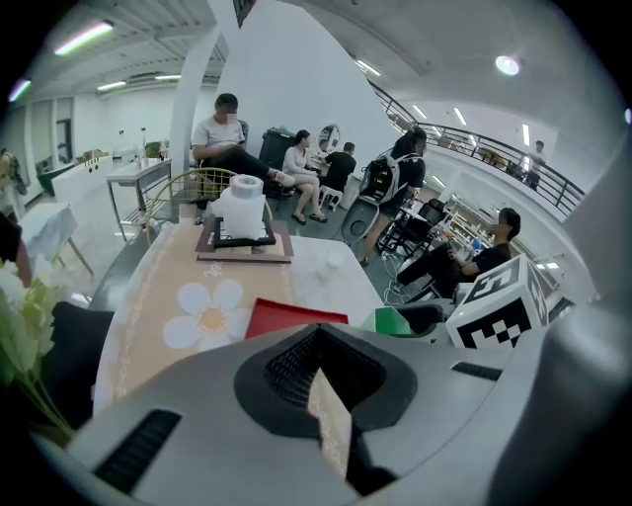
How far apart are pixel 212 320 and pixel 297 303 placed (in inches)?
6.76

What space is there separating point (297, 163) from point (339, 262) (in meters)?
1.923

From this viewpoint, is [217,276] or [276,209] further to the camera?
[276,209]

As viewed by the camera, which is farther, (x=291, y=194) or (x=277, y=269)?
(x=291, y=194)

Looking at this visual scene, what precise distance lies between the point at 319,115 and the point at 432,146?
12.721 feet

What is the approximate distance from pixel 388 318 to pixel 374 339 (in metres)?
0.129

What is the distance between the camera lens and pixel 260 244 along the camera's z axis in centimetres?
36.1

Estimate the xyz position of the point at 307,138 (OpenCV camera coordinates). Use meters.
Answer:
(-0.130, -1.547, 1.750)

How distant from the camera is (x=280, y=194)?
86.75 inches

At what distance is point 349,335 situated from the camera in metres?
0.085

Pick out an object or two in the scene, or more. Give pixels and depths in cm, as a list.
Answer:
- tray (291,317): 27.8 cm
- cup (393,321): 17.8 cm

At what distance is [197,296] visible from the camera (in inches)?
9.35

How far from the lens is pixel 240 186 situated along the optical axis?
0.268 meters

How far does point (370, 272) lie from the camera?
66.34 inches

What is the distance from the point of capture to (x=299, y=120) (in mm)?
2179

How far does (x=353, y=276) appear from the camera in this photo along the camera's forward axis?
1.461 ft

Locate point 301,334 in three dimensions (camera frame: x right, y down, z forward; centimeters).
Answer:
(-1.0, 5.3, 8.8)

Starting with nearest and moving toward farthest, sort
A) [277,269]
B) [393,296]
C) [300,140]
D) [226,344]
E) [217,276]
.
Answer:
[226,344] < [217,276] < [277,269] < [393,296] < [300,140]
